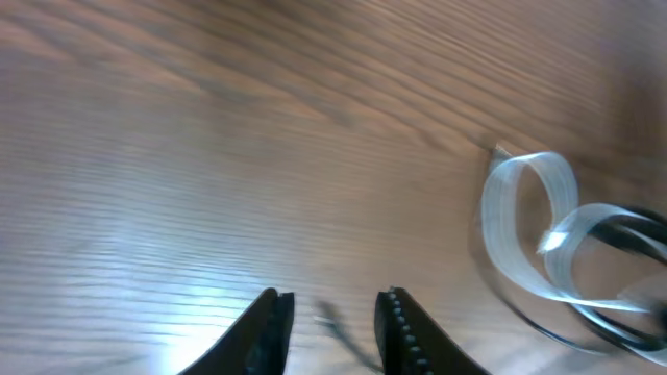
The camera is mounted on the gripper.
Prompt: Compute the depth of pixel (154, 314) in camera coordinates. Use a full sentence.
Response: Measured from the camera, pixel (154, 314) is 23.0 cm away.

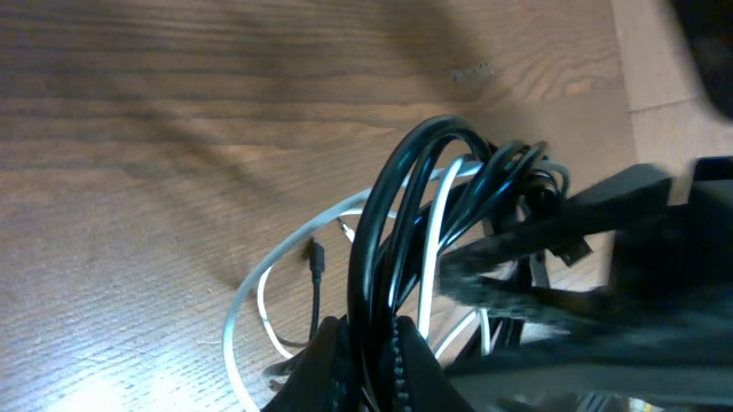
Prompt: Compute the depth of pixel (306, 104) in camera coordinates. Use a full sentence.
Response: Measured from the camera, pixel (306, 104) is 28.0 cm away.

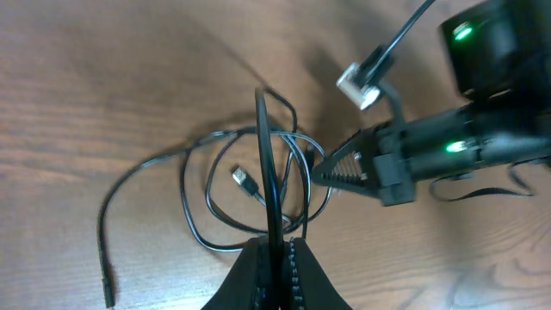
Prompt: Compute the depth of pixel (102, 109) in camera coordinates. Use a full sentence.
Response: Measured from the camera, pixel (102, 109) is 27.1 cm away.

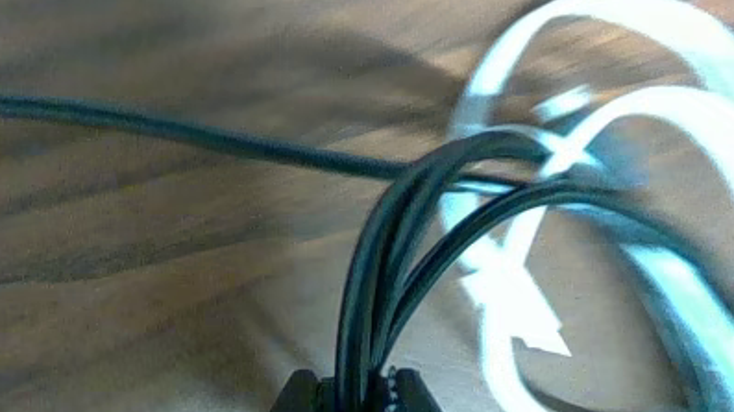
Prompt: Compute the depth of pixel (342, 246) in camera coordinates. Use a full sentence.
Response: Measured from the camera, pixel (342, 246) is 13.5 cm away.

